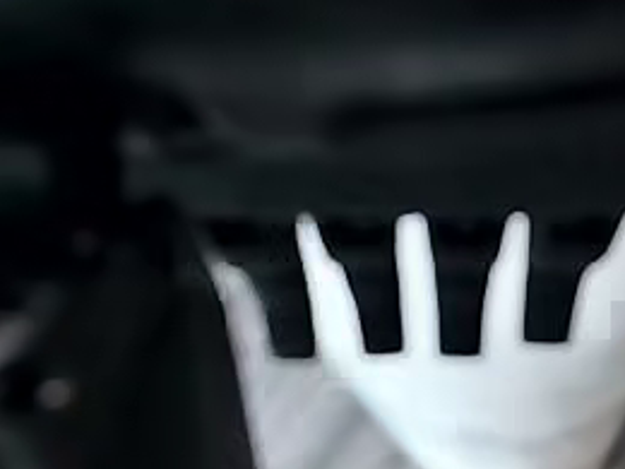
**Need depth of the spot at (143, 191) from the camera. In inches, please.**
3.2 in or so.

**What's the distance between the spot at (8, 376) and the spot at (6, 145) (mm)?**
It's about 21 mm.

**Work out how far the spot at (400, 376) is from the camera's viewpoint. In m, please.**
That's 0.537 m.

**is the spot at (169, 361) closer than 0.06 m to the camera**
nope

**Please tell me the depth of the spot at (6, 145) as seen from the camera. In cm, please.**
The spot at (6, 145) sits about 7.5 cm away.

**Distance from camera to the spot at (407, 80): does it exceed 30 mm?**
yep

